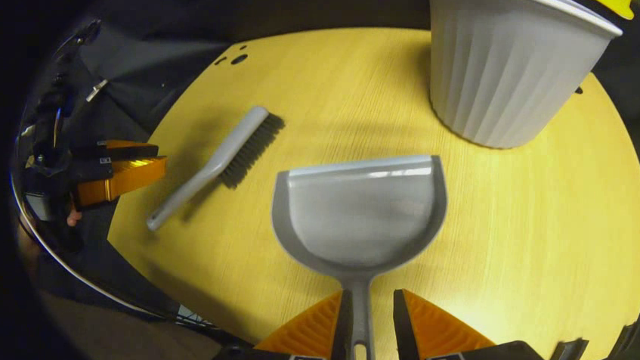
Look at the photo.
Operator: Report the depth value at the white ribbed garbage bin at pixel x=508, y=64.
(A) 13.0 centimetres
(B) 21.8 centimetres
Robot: A
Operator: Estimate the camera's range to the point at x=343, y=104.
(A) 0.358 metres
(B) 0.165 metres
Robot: A
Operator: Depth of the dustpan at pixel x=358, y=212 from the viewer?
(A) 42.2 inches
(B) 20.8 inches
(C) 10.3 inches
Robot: C
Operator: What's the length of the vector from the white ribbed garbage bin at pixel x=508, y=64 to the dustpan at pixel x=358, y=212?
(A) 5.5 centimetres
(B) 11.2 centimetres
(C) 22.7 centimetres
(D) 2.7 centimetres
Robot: C
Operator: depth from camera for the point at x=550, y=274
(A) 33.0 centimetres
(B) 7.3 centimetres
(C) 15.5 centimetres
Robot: C
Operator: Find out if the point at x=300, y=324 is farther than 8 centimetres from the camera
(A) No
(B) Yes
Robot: B
